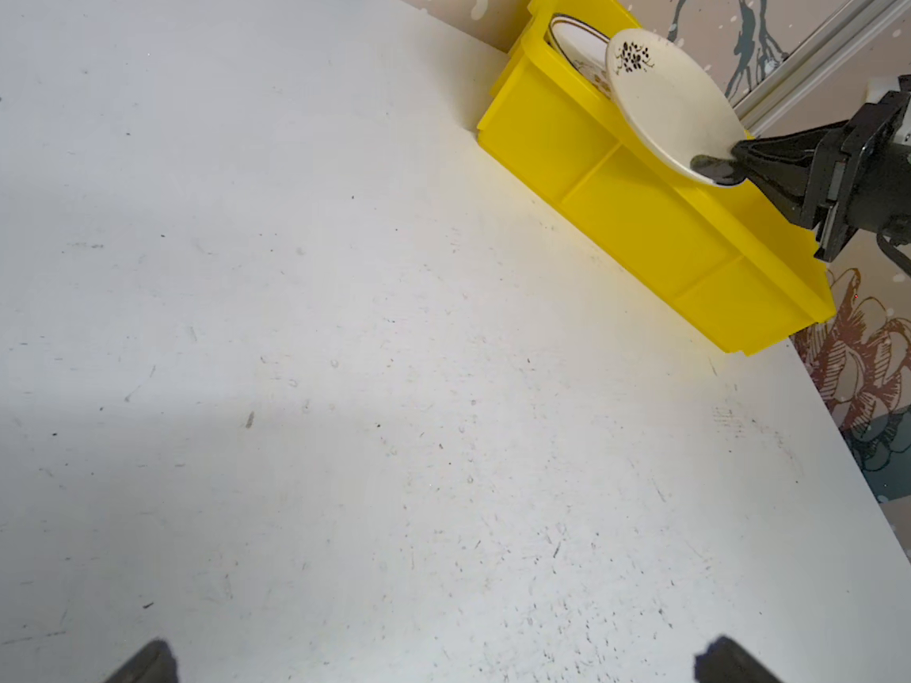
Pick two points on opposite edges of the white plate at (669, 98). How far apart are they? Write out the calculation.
True size ≈ 13.5 cm
Opposite edges: (610, 43), (726, 160)
Size in the image = √((726 - 610)² + (160 - 43)²) = 165 px
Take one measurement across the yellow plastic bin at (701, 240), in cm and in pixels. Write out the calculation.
True size ≈ 35.6 cm
Opposite edges: (517, 40), (799, 329)
Size in the image = √((799 - 517)² + (329 - 40)²) = 404 px
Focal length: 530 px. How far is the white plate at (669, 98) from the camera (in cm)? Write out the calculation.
Depth = focal length · true size / size in the image = 530 · 13.5 / 165 = 43.4 cm
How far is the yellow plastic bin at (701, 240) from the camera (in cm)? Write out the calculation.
Depth = focal length · true size / size in the image = 530 · 35.6 / 404 = 46.7 cm
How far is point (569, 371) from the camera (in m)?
0.402
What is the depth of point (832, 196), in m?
0.383
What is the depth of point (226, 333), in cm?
26.6
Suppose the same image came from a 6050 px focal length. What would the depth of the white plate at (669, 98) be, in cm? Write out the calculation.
Depth = focal length · true size / size in the image = 6050 · 13.5 / 165 = 495.0 cm
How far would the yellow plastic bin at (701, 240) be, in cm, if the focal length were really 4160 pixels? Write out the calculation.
Depth = focal length · true size / size in the image = 4160 · 35.6 / 404 = 366.6 cm
